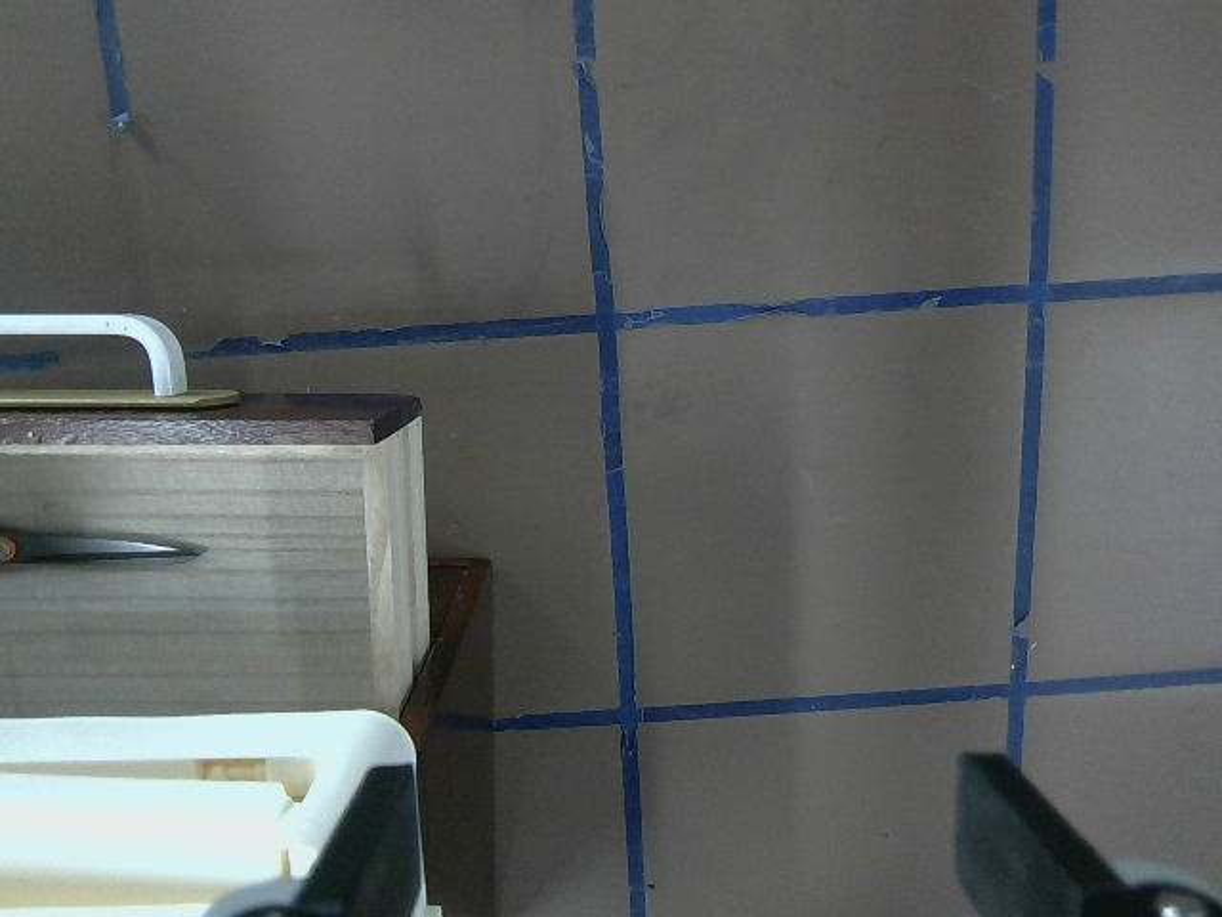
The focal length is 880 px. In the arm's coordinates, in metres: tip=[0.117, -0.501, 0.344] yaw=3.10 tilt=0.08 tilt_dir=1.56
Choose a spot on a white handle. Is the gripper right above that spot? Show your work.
White handle: pixel (159, 342)
Where the gripper would land: (635, 455)
Gap right in the picture ≈ -0.181 m
Gap up in the picture ≈ 0.075 m
Picture right, in the arm's axes = (cos(yaw), sin(yaw)) = (cos(3.10), sin(3.10)) = (-0.999, 0.042)
Picture up, in the arm's axes = (-sin(yaw), cos(yaw)) = (-0.042, -0.999)
Move = gap right × picture right + gap up × picture up = -0.181 × (-0.999, 0.042) + 0.075 × (-0.042, -0.999) = (0.178, -0.083) m
Target = tip + move = (0.117, -0.501) + (0.178, -0.083) = (0.295, -0.584) m
Length of the move = √(0.178² + (-0.083)²) = 0.196 m
Lined up (within 0.02 m)? 0.196 ≥ 0.02, so no
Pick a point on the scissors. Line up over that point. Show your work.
Scissors: pixel (20, 545)
Where the gripper would land: (635, 455)
Gap right in the picture ≈ -0.270 m
Gap up in the picture ≈ -0.012 m
Picture right, in the arm's axes = (cos(yaw), sin(yaw)) = (cos(3.10), sin(3.10)) = (-0.999, 0.042)
Picture up, in the arm's axes = (-sin(yaw), cos(yaw)) = (-0.042, -0.999)
Move = gap right × picture right + gap up × picture up = -0.270 × (-0.999, 0.042) + (-0.012) × (-0.042, -0.999) = (0.270, 0.001) m
Target = tip + move = (0.117, -0.501) + (0.270, 0.001) = (0.387, -0.500) m
Length of the move = √(0.270² + 0.001²) = 0.270 m
Lined up before moving (within 0.02 m)? 0.270 ≥ 0.02, so no
